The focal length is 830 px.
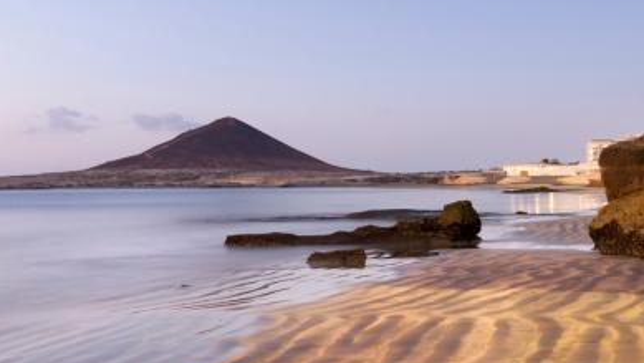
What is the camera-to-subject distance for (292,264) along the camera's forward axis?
40.6 feet

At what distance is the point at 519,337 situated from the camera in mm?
4862

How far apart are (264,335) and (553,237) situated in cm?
1026

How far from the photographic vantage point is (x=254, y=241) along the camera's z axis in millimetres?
16890

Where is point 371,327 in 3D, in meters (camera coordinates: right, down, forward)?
(0.34, 1.00, 5.58)

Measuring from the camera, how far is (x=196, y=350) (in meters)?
5.31

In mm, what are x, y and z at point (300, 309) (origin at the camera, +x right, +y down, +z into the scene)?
(-171, 1081, 6952)

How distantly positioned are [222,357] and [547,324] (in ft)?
6.82

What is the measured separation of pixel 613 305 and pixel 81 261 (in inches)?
501

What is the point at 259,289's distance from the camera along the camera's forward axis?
30.2 feet

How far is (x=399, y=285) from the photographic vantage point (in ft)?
26.4

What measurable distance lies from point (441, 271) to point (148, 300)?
3.20 m

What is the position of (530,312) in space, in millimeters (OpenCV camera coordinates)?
(1500, 941, 5772)

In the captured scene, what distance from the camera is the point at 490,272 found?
8.63m

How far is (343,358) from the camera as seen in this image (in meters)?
4.61

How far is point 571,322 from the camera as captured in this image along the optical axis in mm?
5234
